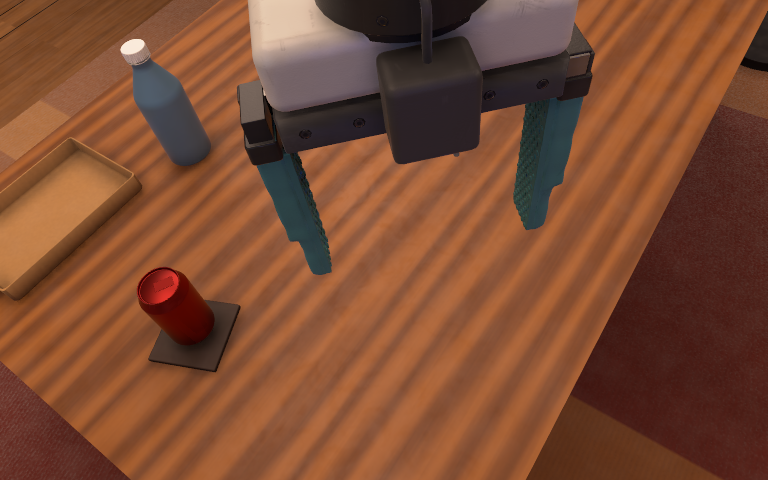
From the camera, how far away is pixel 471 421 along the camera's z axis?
2.237ft

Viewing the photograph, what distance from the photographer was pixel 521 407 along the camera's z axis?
685mm

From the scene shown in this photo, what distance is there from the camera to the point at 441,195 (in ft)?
2.891

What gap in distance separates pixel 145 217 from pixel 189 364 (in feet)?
0.957

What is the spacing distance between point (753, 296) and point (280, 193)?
1291mm

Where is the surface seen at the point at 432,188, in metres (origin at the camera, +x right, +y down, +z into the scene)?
(0.077, -0.081, 0.891)

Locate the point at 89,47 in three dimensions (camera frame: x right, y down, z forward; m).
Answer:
(-1.066, -0.697, 2.040)

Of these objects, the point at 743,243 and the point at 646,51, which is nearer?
the point at 646,51

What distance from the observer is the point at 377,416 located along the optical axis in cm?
69.7

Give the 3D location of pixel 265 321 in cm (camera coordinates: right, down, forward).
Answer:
(-16.6, 11.4, 78.8)

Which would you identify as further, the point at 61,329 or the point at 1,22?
the point at 1,22

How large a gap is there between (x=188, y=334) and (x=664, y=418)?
2.976 ft

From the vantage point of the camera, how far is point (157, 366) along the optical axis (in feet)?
2.515

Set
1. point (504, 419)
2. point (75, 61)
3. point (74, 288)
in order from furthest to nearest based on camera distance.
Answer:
1. point (75, 61)
2. point (74, 288)
3. point (504, 419)

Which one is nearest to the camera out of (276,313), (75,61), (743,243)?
(276,313)

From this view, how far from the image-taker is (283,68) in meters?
0.186

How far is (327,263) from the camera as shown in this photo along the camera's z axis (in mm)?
306

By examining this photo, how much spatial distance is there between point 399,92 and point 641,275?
4.090 feet

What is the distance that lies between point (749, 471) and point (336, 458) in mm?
823

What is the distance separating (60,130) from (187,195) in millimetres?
338

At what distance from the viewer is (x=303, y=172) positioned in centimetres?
27.1

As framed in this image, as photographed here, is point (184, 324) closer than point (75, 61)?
Yes

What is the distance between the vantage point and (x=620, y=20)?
1.074 metres
